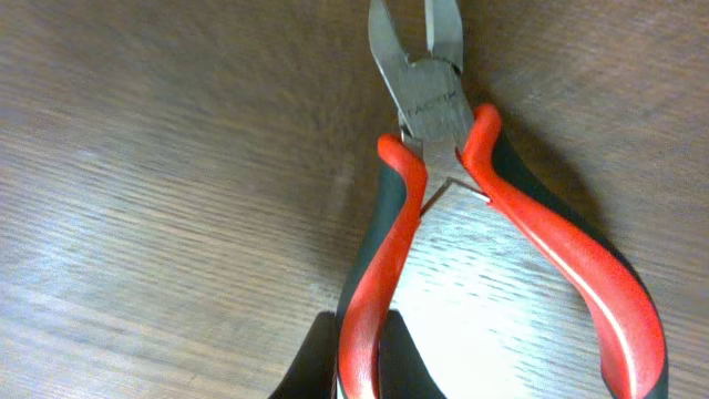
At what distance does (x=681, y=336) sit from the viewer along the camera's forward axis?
10.1cm

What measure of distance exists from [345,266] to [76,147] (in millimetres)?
83

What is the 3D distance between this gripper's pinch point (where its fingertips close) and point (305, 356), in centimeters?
2.8

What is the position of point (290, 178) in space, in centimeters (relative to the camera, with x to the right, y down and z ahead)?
(-1.6, -0.5, 9.6)

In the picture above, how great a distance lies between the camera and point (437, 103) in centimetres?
7.6

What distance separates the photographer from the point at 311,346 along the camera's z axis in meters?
0.07

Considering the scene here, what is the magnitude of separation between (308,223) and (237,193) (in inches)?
0.84

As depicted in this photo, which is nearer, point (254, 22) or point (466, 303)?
point (254, 22)

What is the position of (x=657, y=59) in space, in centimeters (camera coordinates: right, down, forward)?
(6.6, -3.0, 7.7)

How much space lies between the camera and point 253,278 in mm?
110

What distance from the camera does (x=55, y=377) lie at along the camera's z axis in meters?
0.14

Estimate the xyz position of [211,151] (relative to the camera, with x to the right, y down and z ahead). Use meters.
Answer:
(-0.038, -0.013, 0.096)

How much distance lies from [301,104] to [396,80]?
25mm

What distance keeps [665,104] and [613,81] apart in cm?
1.3

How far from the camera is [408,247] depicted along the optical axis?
0.08 meters

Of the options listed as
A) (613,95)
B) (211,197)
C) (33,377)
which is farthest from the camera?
(33,377)

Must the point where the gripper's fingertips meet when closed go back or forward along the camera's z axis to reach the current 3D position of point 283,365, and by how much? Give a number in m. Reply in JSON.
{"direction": "forward", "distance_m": 0.027}

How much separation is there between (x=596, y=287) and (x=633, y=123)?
0.127ft

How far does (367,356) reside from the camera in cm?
7.9

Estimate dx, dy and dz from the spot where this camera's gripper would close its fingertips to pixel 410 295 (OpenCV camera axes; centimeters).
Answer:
(1.8, -0.6, 1.1)

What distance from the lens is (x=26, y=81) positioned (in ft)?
0.31

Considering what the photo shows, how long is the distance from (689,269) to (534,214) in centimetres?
5.4

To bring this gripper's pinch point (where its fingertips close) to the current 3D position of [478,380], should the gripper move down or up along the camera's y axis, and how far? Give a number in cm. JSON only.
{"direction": "down", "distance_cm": 2.4}

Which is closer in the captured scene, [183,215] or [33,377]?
[183,215]

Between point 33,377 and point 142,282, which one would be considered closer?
point 142,282

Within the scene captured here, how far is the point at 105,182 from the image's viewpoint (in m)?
0.10

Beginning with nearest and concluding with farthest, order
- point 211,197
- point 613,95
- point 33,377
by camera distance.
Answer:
point 613,95, point 211,197, point 33,377
